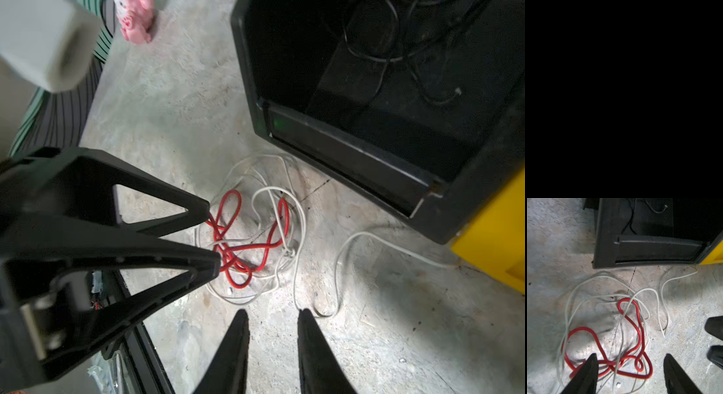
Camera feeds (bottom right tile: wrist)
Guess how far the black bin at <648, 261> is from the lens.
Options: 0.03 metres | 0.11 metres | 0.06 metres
0.11 metres
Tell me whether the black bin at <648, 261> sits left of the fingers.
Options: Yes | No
No
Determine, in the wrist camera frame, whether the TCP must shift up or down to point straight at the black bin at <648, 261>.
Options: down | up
up
